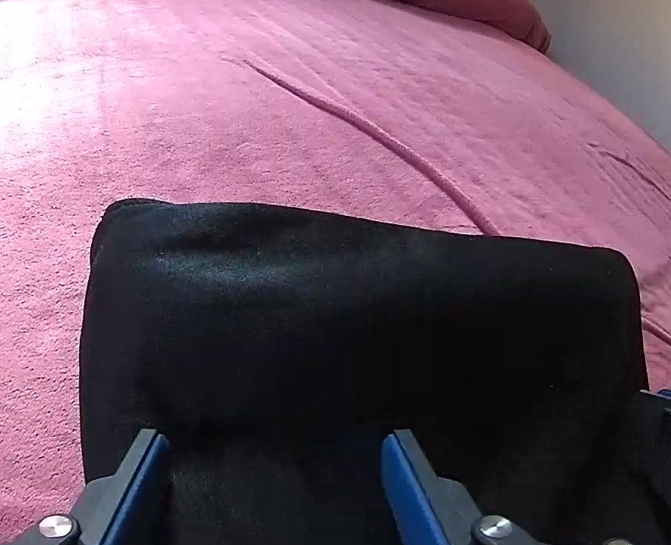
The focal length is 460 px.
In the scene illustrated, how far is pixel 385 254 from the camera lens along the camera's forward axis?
16.0cm

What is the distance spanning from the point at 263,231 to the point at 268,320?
39 mm

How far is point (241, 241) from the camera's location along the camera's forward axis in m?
0.15

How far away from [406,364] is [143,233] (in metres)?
0.10

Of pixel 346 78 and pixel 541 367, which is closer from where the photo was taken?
pixel 541 367

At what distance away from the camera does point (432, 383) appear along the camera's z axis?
15.1cm

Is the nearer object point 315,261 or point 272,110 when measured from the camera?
point 315,261

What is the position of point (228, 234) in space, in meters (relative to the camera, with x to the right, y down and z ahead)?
(-0.037, -0.013, 0.155)

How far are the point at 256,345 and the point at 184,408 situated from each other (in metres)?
0.03

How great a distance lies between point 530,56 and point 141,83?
3.688 feet

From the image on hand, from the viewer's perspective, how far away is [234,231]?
15.6 centimetres

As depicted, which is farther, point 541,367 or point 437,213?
point 437,213

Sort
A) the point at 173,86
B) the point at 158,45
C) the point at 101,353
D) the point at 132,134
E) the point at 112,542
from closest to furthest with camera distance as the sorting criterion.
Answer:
the point at 112,542
the point at 101,353
the point at 132,134
the point at 173,86
the point at 158,45

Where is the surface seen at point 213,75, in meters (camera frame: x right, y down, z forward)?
(-0.115, -0.200, 0.413)

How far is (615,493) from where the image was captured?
0.511ft

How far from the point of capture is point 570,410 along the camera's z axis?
0.534 ft

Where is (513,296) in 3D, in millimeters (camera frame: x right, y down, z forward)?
(67, 8, 161)

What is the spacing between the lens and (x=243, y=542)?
0.11m

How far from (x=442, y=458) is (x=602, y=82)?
84.09 inches

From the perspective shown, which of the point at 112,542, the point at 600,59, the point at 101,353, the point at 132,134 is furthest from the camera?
the point at 600,59

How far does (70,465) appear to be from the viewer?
0.480 ft

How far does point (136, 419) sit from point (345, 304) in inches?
2.92

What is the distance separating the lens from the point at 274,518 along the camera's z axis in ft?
0.39
